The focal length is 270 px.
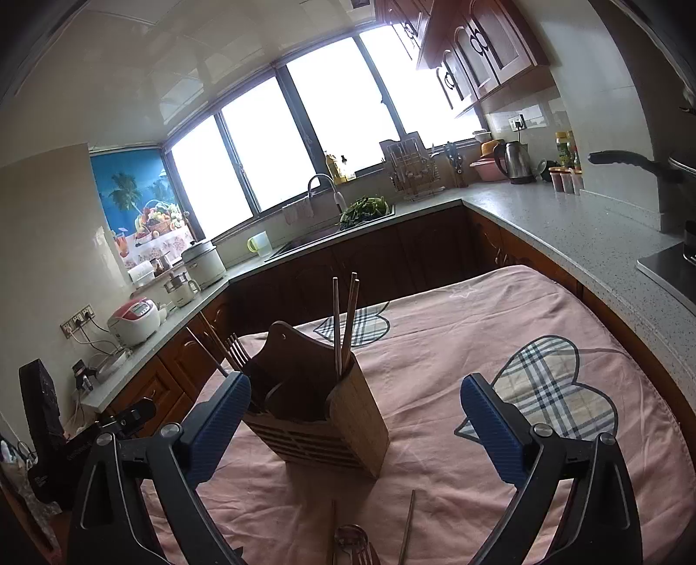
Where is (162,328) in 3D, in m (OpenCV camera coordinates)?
(-1.030, 0.162, 1.172)

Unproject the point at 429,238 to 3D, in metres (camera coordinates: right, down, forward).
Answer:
(0.384, -0.299, 1.288)

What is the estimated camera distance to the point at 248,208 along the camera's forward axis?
83.67 inches

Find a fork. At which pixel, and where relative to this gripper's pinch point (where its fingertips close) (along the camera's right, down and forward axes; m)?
(237,352), offset (-0.143, 0.030, 0.173)

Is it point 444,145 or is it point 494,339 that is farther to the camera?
point 444,145

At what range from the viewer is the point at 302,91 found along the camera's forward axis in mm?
1637

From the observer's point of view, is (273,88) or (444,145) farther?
(273,88)

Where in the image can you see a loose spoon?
[348, 535]

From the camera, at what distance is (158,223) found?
1.786m

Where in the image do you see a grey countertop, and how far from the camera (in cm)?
(566, 226), 49.0 cm

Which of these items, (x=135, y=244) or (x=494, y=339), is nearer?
(x=494, y=339)

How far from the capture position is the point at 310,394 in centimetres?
26.7

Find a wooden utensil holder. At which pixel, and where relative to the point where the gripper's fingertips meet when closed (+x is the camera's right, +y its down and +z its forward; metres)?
(335, 417), offset (-0.016, 0.064, 0.081)

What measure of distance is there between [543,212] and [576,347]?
1.809ft

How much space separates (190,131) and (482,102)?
2396 millimetres

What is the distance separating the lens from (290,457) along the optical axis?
297 millimetres

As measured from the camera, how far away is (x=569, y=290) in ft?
1.384

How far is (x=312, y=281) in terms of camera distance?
4.911 ft

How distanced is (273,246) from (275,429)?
1.916m

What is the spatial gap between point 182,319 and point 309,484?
1207mm

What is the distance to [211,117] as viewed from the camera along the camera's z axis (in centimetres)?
175.3
